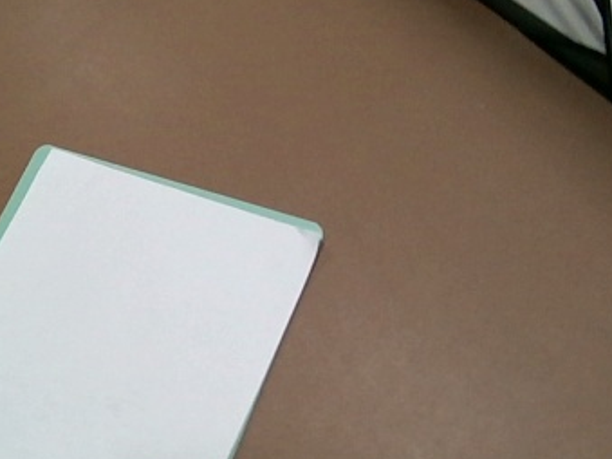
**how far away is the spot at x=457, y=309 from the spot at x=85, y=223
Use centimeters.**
I get 24.3 cm.

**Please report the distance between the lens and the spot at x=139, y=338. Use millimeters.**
Its depth is about 417 mm.

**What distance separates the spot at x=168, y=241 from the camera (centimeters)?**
It's 44.2 cm away.

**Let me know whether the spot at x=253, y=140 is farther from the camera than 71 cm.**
no

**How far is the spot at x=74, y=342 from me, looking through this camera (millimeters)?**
Maybe 423 mm.

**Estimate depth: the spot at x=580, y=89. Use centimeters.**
The depth is 44.2 cm.

